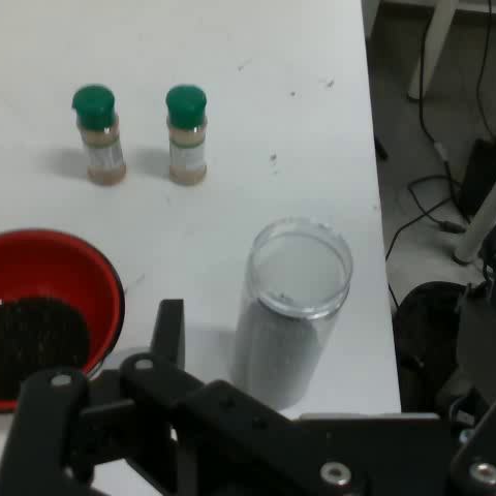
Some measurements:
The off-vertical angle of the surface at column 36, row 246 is 19°.
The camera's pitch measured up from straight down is 33°.
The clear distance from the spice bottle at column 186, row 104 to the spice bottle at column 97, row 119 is 4.3cm.
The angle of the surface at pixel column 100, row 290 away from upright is 21°.
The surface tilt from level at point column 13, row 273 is 62°.
